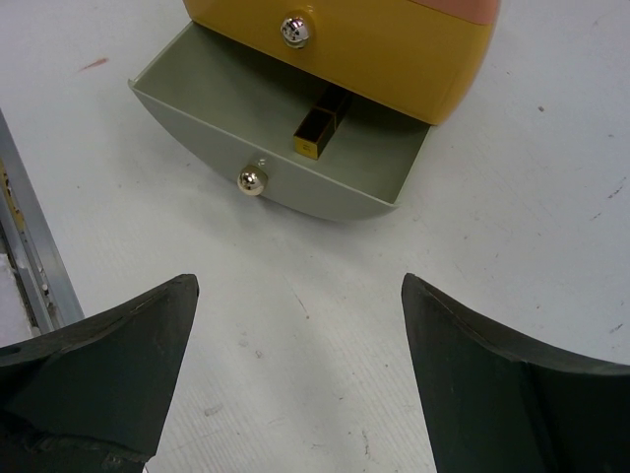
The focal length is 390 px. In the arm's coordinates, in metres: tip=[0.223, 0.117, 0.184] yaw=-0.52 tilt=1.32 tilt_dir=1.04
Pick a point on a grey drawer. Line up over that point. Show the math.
Grey drawer: pixel (198, 94)
Going straight down, the gripper lands at: (297, 352)
Gap right in the image ≈ -0.089 m
Gap up in the image ≈ 0.204 m
Image right, in the arm's axes = (cos(yaw), sin(yaw)) = (cos(-0.52), sin(-0.52)) = (0.868, -0.497)
Image up, in the arm's axes = (-sin(yaw), cos(yaw)) = (0.497, 0.868)
Move = gap right × image right + gap up × image up = -0.089 × (0.868, -0.497) + 0.204 × (0.497, 0.868) = (0.024, 0.221) m
Goal = tip + move = (0.223, 0.117) + (0.024, 0.221) = (0.247, 0.338) m
Length of the move = √(0.024² + 0.221²) = 0.222 m
Lined up to begin with (within 0.02 m)? 0.222 ≥ 0.02, so no
